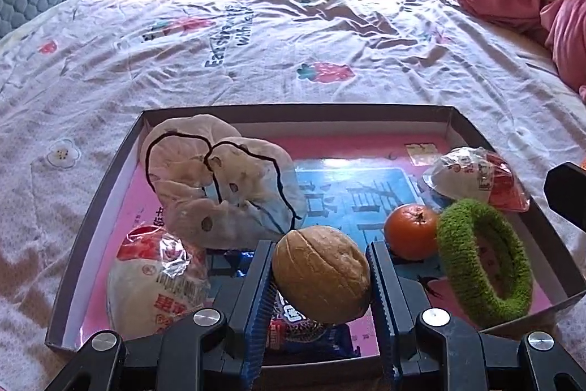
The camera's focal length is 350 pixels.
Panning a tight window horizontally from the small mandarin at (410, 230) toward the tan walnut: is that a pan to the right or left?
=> Left.
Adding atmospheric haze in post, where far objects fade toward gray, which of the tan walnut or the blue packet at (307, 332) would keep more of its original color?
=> The tan walnut.
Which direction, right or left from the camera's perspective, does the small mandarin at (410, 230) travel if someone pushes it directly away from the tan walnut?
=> Right.
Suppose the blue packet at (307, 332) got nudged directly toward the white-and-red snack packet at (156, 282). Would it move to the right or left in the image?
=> Left.
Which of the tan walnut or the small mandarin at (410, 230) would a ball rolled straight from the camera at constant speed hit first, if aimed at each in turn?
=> The tan walnut.
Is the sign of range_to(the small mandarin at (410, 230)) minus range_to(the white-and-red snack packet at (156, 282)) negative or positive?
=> Positive.
